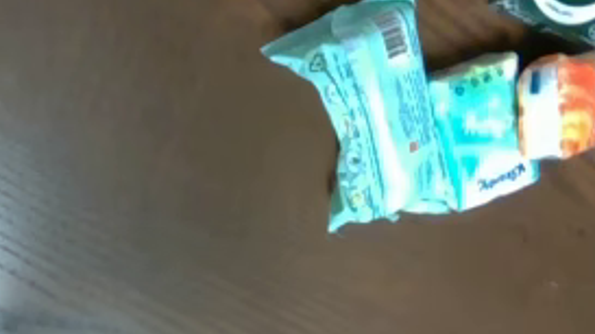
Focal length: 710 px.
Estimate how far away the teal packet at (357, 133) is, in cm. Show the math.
Real size ≈ 10.8 cm
Endpoints: (335, 9), (373, 219)
Size in the image = √((373 − 335)² + (219 − 9)²) = 213 px
Depth = focal length × real size / size in the image = 710 × 10.8 / 213 = 36.0 cm
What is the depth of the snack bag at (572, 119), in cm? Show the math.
Real size ≈ 5.0 cm
Endpoints: (570, 57), (574, 153)
Size in the image = √((574 − 570)² + (153 − 57)²) = 96 px
Depth = focal length × real size / size in the image = 710 × 5.0 / 96 = 37.0 cm
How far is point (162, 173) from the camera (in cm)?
37.5
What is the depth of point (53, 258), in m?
0.374
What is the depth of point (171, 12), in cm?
36.0
